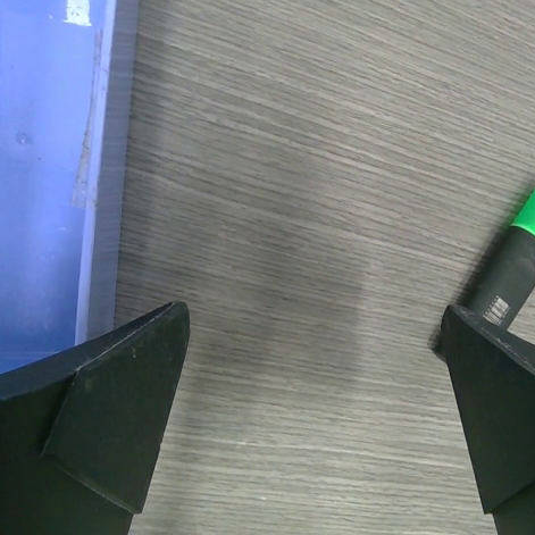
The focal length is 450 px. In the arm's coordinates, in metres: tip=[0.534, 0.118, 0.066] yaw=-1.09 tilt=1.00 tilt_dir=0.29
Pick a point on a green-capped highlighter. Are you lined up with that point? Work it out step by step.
Green-capped highlighter: at (528, 245)
Going straight down, the gripper lands at: (284, 313)
Offset right in the picture ~ 0.115 m
Offset up in the picture ~ 0.032 m
Picture right, in the arm's axes = (cos(yaw), sin(yaw)) = (cos(-1.09), sin(-1.09)) = (0.462, -0.887)
Picture up, in the arm's axes = (-sin(yaw), cos(yaw)) = (0.887, 0.462)
Move = offset right * picture right + offset up * picture up = 0.115 * (0.462, -0.887) + 0.032 * (0.887, 0.462) = (0.082, -0.087) m
Goal = tip + move = (0.534, 0.118) + (0.082, -0.087) = (0.616, 0.031) m
Length of the move = sqrt(0.082**2 + (-0.087)**2) = 0.120 m
Lined up (within 0.02 m)? 0.120 >= 0.02, so no
